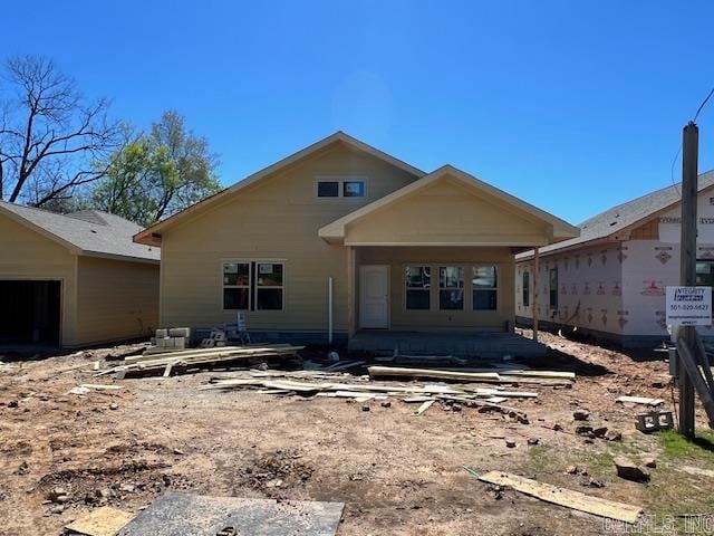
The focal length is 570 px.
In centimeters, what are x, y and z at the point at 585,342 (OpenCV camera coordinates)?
(724, 235, 1792)

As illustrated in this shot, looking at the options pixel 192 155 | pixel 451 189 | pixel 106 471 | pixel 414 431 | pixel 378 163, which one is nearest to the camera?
pixel 106 471

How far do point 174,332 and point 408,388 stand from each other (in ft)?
24.8

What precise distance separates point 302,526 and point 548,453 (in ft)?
10.4

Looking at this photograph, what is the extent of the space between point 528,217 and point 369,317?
622 centimetres

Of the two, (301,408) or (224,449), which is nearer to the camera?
(224,449)

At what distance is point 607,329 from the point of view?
17.3 metres

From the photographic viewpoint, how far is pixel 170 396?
9461 mm

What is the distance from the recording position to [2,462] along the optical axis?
5777 millimetres

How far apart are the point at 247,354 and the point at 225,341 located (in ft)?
8.97

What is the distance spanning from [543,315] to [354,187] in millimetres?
11567

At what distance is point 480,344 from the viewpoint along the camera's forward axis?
1402 centimetres

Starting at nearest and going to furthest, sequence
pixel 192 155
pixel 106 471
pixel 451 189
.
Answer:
pixel 106 471 < pixel 451 189 < pixel 192 155

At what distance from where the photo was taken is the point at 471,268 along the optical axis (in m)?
17.8

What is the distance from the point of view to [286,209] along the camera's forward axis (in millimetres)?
16688

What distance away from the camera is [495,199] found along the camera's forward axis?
13914 mm

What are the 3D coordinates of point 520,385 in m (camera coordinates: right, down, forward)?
(3.04, 2.19, 10.52)

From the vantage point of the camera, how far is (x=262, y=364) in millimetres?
12594

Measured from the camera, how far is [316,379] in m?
11.0

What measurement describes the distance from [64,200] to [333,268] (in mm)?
31146

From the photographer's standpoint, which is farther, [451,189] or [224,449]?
[451,189]

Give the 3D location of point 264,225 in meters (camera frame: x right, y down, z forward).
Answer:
(-2.72, -1.27, 16.70)

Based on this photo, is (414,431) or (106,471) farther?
(414,431)
